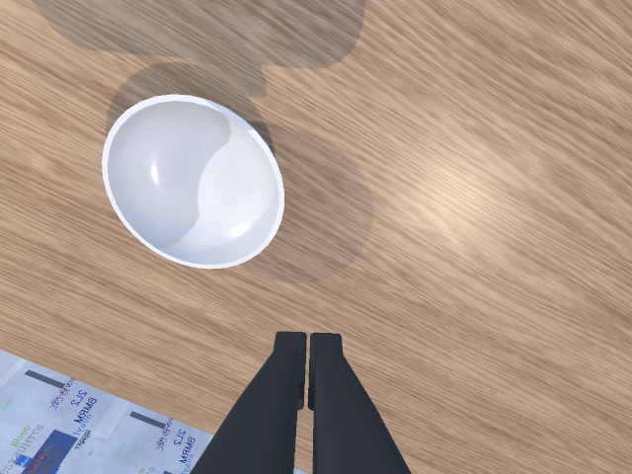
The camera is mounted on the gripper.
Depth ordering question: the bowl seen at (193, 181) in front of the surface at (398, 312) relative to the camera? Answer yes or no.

yes

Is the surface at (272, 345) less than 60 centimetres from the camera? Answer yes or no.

yes

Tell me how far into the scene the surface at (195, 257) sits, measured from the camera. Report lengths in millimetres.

225 millimetres

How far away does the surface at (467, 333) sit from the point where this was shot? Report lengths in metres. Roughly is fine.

0.26 metres

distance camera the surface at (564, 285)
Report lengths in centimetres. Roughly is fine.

24 centimetres

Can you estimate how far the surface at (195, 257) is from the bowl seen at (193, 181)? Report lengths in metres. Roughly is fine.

0.05 metres

